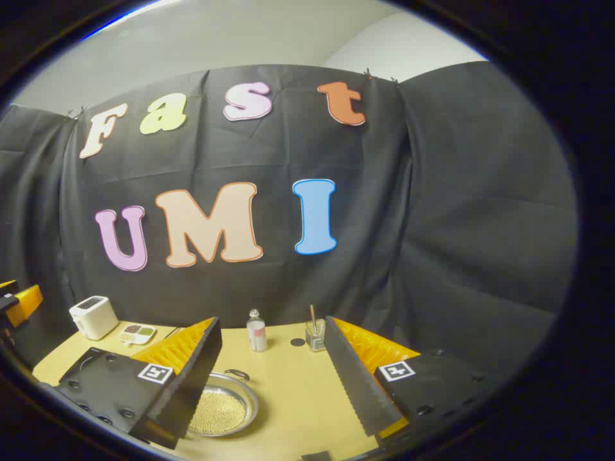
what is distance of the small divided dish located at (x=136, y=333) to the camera ~52.8 cm
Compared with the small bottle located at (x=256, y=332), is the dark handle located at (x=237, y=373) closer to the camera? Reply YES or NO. YES
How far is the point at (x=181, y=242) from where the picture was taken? ~62.6 cm
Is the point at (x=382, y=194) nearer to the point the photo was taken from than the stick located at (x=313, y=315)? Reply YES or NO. NO
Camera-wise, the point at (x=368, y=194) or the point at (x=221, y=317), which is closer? the point at (x=221, y=317)
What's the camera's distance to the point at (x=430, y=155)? ~75.1 cm
